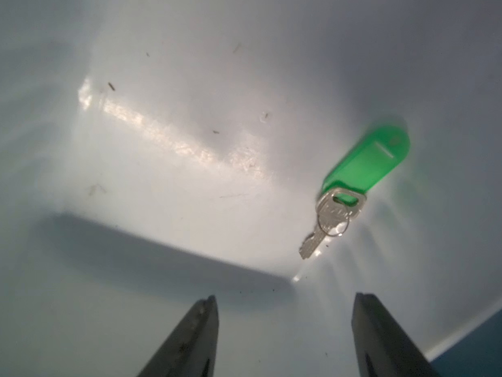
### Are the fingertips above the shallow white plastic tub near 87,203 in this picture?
no

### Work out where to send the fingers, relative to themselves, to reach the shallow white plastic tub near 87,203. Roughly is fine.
left 0.09 meters, up 0.02 meters, forward 0.04 meters

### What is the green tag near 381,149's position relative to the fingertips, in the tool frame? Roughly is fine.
right 0.04 meters, up 0.04 meters, forward 0.05 meters

